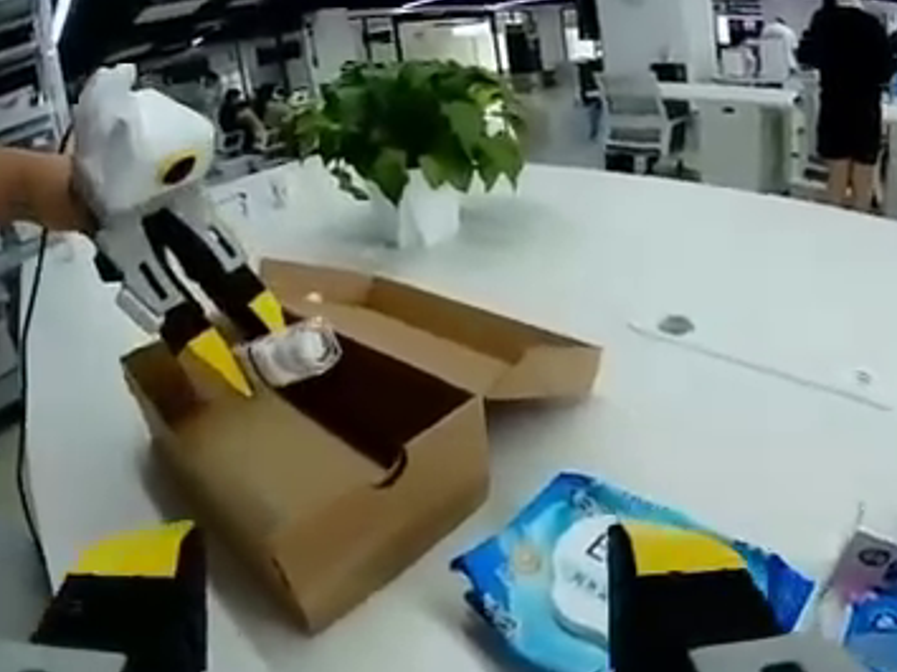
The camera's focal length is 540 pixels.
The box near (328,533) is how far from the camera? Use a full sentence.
Seen from the camera, the box near (328,533) lies at a depth of 24.8 centimeters.

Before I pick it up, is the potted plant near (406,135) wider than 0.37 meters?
No

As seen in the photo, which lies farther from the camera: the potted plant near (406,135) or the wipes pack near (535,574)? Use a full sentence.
When the potted plant near (406,135) and the wipes pack near (535,574) are compared by camera distance, the farther is the potted plant.

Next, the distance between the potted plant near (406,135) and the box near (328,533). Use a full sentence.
A straight line from the potted plant near (406,135) to the box near (328,533) would be 59.1 centimeters long.

